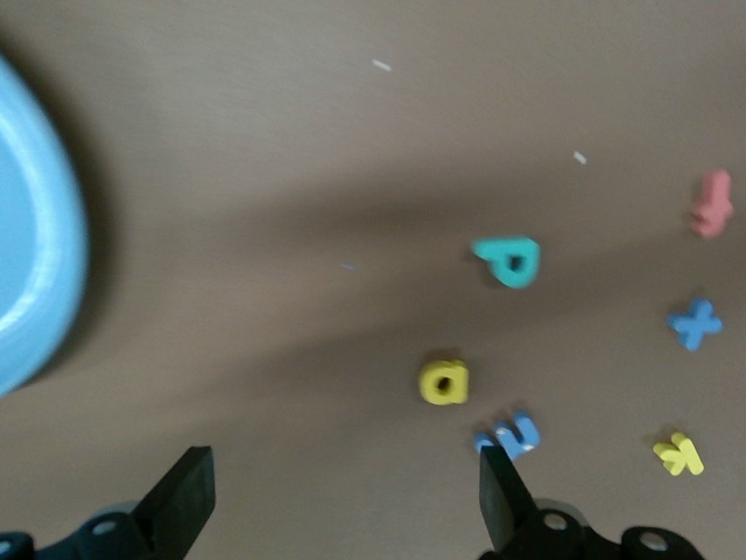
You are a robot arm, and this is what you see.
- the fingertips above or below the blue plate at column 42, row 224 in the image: below
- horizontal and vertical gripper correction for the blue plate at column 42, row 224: left: 14 cm, up: 9 cm
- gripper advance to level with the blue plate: 4 cm
